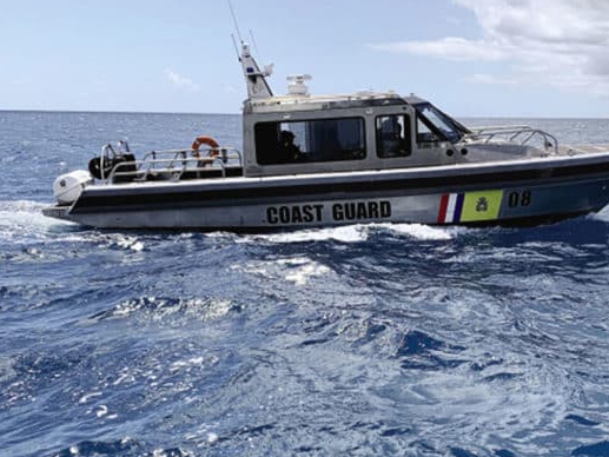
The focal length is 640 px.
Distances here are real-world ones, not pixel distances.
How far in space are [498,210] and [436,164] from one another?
1647mm

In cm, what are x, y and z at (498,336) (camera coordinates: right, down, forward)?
(237, 131, 746)

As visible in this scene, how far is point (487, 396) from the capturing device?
5828 millimetres

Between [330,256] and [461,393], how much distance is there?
20.6ft

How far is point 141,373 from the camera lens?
22.5 ft

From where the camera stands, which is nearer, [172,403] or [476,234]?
[172,403]

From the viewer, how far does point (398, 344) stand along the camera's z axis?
7.31 meters

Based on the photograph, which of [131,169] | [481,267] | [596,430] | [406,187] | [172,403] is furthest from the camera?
[131,169]

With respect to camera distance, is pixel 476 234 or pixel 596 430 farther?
pixel 476 234

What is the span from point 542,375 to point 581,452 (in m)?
1.62

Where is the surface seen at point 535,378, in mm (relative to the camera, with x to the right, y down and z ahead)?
(2348, 1523, 6135)

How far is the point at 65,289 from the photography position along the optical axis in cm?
1051

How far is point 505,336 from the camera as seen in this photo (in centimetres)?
744

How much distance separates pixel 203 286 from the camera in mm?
10310

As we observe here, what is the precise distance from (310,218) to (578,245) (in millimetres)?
5576

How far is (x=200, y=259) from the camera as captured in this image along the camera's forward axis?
40.4 ft

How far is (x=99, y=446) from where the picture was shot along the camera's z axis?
204 inches

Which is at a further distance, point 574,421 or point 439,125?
point 439,125

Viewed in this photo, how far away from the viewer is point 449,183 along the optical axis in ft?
42.3

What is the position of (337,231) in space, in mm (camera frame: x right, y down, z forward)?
(733, 80, 13545)

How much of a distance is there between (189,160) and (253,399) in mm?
10127

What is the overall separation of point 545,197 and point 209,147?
26.3 ft

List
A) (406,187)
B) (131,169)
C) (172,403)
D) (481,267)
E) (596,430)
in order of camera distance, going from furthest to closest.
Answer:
(131,169) > (406,187) > (481,267) > (172,403) > (596,430)
